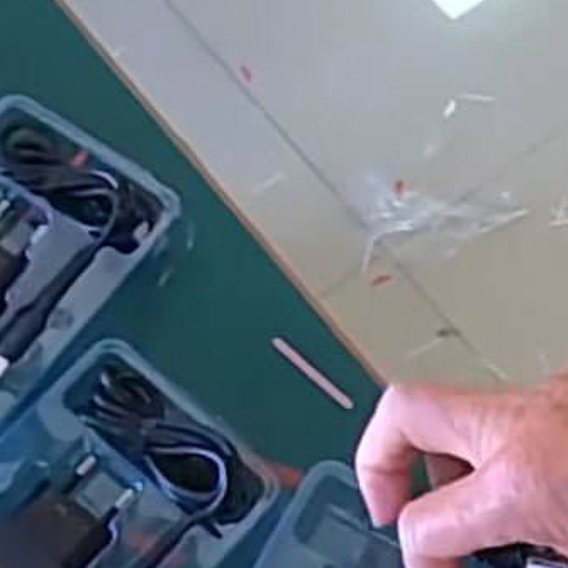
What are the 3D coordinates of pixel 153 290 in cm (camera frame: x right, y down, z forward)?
(-5.0, 0.3, 45.9)

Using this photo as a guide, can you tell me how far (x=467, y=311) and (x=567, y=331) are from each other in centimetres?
10.7

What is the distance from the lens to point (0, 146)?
46.6 centimetres

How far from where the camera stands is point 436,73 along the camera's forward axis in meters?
1.428

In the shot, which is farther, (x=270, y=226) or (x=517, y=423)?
(x=270, y=226)

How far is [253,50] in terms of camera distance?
1416mm

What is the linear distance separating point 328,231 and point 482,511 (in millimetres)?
971

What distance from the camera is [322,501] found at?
39.8cm

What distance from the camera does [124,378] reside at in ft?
1.385

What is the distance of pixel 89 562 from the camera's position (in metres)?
0.386

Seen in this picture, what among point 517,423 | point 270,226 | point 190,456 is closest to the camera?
point 517,423

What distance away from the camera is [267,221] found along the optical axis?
128.6cm

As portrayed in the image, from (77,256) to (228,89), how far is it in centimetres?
97.2

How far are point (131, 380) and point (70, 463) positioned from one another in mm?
37

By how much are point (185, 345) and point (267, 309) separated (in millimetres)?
35

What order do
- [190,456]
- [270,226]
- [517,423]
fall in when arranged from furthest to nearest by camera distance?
[270,226] > [190,456] > [517,423]

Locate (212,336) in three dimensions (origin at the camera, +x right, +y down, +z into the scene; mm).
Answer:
(-27, 20, 454)

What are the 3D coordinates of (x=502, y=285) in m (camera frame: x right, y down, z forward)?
(0.233, 0.003, 1.286)

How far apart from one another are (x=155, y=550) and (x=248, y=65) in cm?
107.4

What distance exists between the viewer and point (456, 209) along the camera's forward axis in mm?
1312

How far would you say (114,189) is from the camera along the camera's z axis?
1.481 feet
